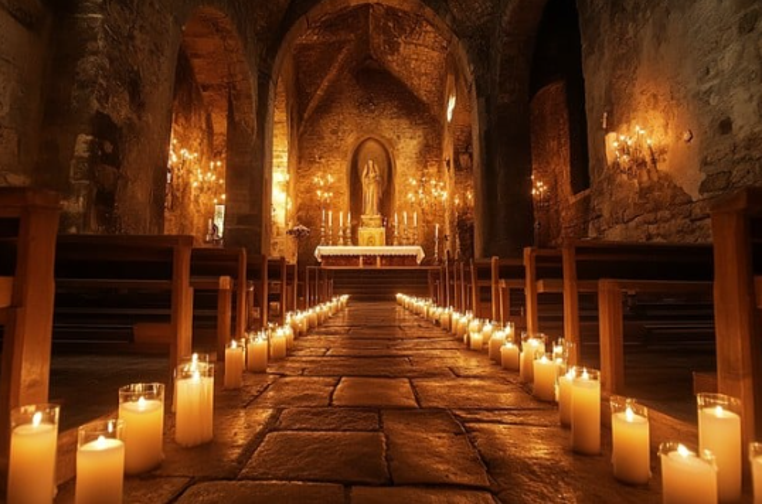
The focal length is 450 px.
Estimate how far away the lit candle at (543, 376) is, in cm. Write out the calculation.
Endpoints: (546, 355), (543, 401)
Real span ≈ 23.9 cm
Span in pixels = √((546 − 543)² + (401 − 355)²) = 46 px
Distance = focal length × real span / span in pixels = 450 × 23.9 / 46 = 233.8 cm
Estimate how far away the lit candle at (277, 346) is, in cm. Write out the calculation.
Endpoints: (278, 330), (278, 359)
Real span ≈ 22.9 cm
Span in pixels = 359 − 330 = 29 px
Distance = focal length × real span / span in pixels = 450 × 22.9 / 29 = 355.3 cm
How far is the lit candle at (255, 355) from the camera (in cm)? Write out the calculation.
Endpoints: (257, 333), (257, 372)
Real span ≈ 26.2 cm
Span in pixels = 372 − 333 = 39 px
Distance = focal length × real span / span in pixels = 450 × 26.2 / 39 = 302.3 cm
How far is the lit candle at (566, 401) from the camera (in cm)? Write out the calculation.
Endpoints: (573, 366), (565, 428)
Real span ≈ 26.9 cm
Span in pixels = √((573 − 565)² + (428 − 366)²) = 63 px
Distance = focal length × real span / span in pixels = 450 × 26.9 / 63 = 192.1 cm
